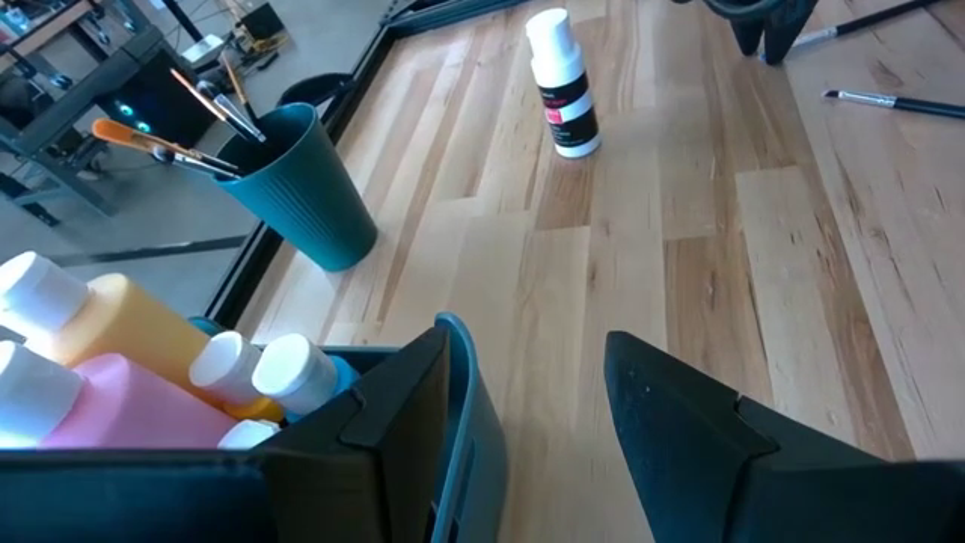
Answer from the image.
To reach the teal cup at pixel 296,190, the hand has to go left.
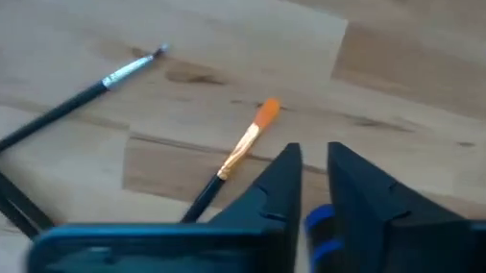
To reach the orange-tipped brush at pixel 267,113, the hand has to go left.
